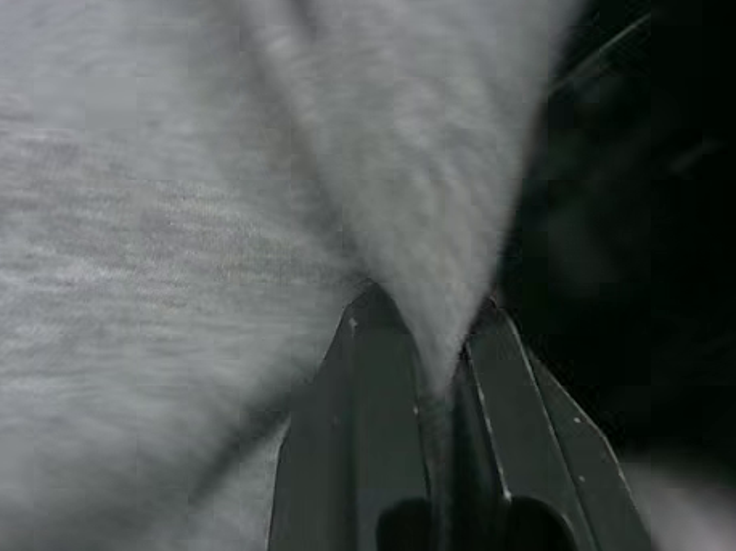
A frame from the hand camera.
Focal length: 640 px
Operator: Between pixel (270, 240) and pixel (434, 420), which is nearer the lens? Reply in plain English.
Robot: Between pixel (270, 240) and pixel (434, 420), the nearer to the camera turns out to be pixel (434, 420).
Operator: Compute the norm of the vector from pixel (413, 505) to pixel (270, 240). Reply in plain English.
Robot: Measured point to point, pixel (413, 505) and pixel (270, 240) are 0.049 m apart.
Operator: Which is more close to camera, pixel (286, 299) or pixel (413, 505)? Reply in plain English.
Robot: Pixel (286, 299) and pixel (413, 505) differ in depth, and the closer of them is pixel (413, 505).
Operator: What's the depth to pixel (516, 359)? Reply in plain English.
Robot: From where the picture was taken, pixel (516, 359) is about 0.071 m away.
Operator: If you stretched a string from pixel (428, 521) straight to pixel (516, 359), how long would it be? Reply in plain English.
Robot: Pixel (516, 359) lies at a distance from pixel (428, 521) of about 0.020 m.
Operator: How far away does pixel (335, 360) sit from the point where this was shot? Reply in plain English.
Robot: The depth at pixel (335, 360) is 0.072 m.
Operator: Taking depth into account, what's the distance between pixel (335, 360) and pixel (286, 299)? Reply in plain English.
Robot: The distance from pixel (335, 360) to pixel (286, 299) is 0.023 m.
